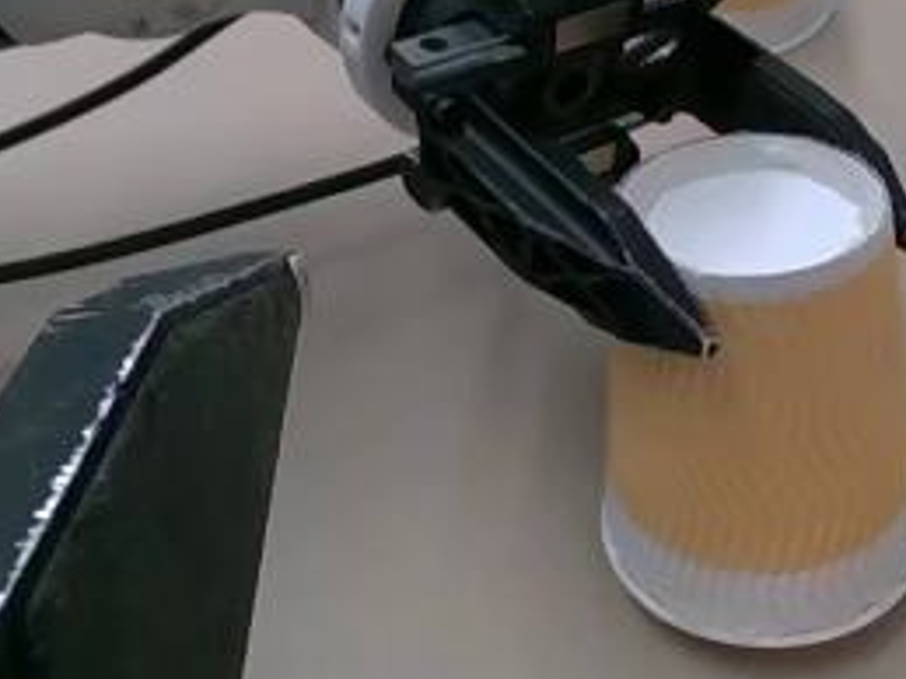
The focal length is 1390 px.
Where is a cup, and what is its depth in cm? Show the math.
Pixel: (764, 516)
Edges: (764, 138), (764, 645)
Apparent size = 645 - 138 = 507 px
Actual size ≈ 10.4 cm
Distance from the camera = focal length × actual size / apparent size = 1390 × 10.4 / 507 = 28.5 cm
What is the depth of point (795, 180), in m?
0.284
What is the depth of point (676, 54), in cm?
32.3
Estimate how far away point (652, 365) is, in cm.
27.1
